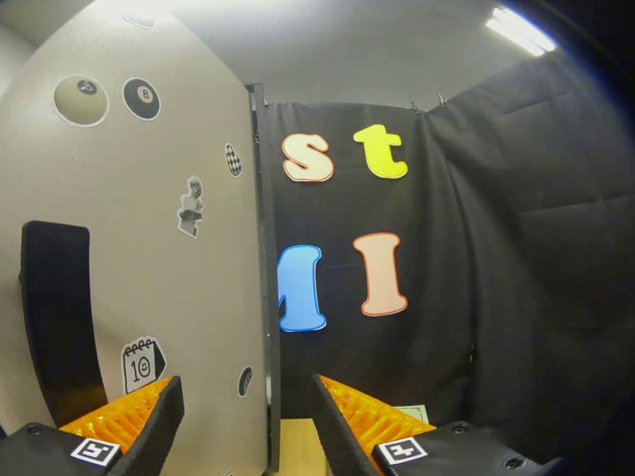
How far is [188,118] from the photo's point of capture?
9.40 inches

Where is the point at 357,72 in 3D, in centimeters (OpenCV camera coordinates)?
(25.9, -91.2, 111.4)

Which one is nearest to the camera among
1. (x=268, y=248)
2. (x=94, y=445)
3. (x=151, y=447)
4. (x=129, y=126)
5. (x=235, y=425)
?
(x=94, y=445)

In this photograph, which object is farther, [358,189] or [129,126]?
[358,189]

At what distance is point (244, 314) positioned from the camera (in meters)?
0.31

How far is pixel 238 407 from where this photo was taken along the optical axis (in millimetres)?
266

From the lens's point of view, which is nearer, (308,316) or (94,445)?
(94,445)

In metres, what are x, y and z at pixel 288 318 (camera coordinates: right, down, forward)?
(-0.082, 0.283, 0.815)

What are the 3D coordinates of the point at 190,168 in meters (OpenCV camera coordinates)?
(-0.117, -0.079, 0.236)

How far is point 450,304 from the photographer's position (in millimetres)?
834

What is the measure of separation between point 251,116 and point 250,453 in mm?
608

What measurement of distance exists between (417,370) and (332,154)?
91.2 centimetres

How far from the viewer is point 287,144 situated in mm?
949

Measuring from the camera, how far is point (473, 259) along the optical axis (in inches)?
31.32

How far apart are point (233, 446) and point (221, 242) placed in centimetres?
29.3

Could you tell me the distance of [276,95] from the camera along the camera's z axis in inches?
40.27

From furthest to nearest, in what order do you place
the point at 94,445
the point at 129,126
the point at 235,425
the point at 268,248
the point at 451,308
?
the point at 451,308 > the point at 268,248 > the point at 235,425 > the point at 129,126 > the point at 94,445

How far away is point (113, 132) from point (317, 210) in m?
0.79

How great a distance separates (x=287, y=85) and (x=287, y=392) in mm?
1366

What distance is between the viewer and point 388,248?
0.91 m

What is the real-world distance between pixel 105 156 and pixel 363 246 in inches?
32.67

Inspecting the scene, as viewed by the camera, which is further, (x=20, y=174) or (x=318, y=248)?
(x=318, y=248)

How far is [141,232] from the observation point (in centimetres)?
16.4
